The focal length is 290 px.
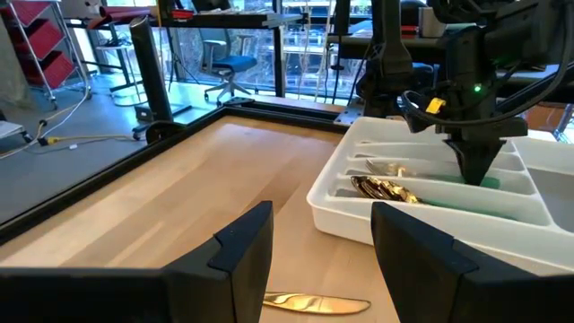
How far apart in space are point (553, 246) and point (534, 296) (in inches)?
14.10

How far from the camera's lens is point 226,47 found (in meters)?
3.40

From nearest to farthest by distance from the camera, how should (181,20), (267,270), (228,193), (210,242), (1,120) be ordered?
(210,242) → (267,270) → (228,193) → (181,20) → (1,120)

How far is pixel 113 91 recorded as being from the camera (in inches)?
147.05

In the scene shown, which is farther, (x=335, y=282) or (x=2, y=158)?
(x=2, y=158)

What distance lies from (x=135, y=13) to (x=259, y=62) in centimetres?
145.1

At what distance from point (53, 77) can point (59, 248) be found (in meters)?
4.16

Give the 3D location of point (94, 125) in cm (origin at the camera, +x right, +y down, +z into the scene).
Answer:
(-203.8, -40.8, 300.6)

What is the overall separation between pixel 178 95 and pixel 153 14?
59.83 inches

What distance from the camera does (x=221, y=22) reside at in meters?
2.01

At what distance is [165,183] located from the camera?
0.47 m

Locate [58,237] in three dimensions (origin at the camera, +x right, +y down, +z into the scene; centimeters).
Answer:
(-29.7, 9.4, 36.9)

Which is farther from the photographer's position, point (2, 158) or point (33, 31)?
point (33, 31)

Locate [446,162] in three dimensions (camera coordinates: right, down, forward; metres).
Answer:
(0.235, -0.002, 0.434)

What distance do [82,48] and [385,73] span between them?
454.4 centimetres

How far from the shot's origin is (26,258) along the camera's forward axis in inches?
13.34

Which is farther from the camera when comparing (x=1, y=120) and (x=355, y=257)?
(x=1, y=120)

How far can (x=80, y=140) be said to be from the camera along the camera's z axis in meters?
2.70

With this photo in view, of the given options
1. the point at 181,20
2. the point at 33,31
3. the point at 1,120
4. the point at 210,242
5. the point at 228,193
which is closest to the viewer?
the point at 210,242

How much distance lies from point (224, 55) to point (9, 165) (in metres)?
2.28

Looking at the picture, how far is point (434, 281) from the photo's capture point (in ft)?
0.22

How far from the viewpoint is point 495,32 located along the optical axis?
0.33m

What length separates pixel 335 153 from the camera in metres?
0.44
